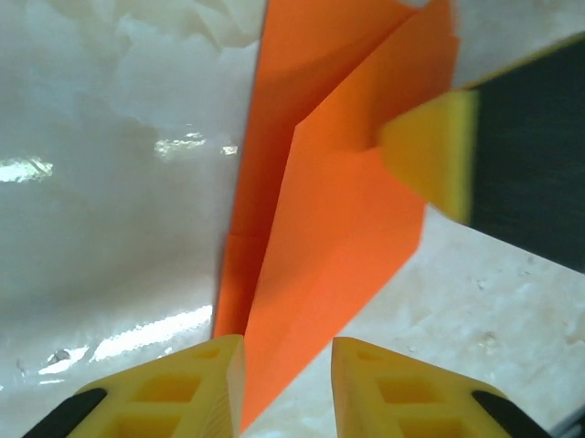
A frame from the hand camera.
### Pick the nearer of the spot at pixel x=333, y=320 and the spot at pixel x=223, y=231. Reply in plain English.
That would be the spot at pixel x=223, y=231.

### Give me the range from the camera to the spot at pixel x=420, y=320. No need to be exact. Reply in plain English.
Looks like 179 millimeters.

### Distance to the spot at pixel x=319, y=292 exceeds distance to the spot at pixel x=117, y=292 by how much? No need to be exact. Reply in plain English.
Roughly 33 millimeters.

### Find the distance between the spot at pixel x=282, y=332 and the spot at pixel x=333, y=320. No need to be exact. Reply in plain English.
The distance is about 24 millimeters.

